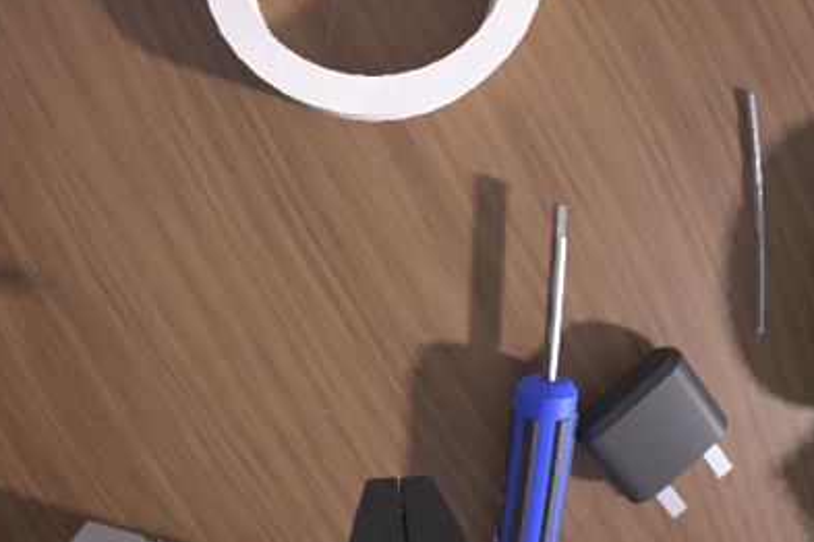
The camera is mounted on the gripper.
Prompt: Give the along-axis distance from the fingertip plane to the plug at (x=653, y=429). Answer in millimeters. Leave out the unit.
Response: 33

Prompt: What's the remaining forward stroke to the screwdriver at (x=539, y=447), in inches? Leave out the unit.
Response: 1.3

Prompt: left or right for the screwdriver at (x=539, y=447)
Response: right

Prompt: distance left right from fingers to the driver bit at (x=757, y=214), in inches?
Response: right by 5.1

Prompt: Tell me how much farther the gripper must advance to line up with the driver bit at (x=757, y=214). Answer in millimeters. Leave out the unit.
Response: 69

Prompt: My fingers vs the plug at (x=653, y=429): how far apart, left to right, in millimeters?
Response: right by 87

